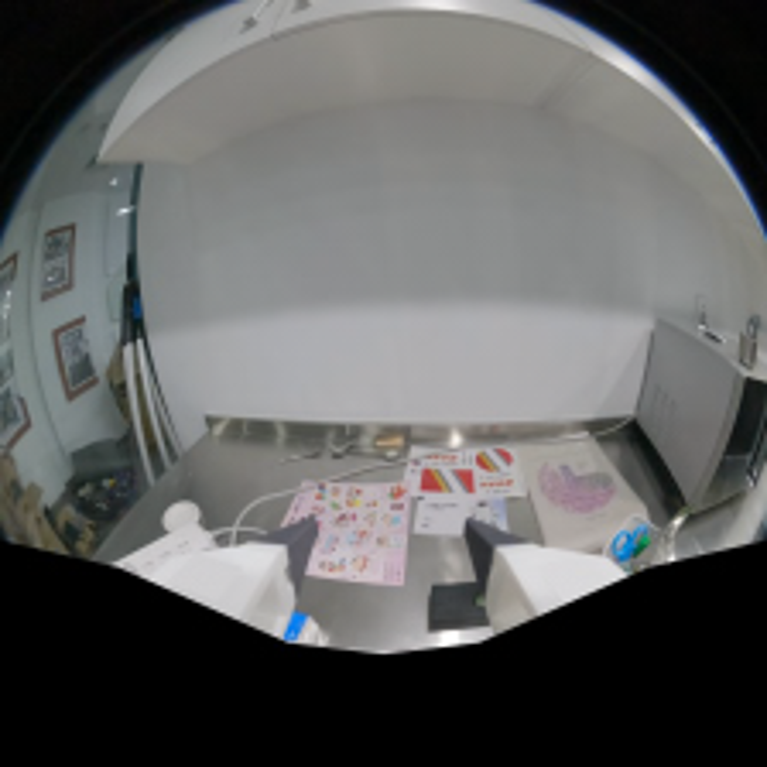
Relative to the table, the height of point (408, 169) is 22.2 inches.
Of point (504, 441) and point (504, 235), point (504, 235) is higher.
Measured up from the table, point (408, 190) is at 20.4 inches.
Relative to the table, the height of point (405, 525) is 0.0 inches.
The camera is 14.9 inches above the table.
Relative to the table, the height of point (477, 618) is 1.2 inches.
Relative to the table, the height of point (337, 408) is 2.8 inches.
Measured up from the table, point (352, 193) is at 20.7 inches.
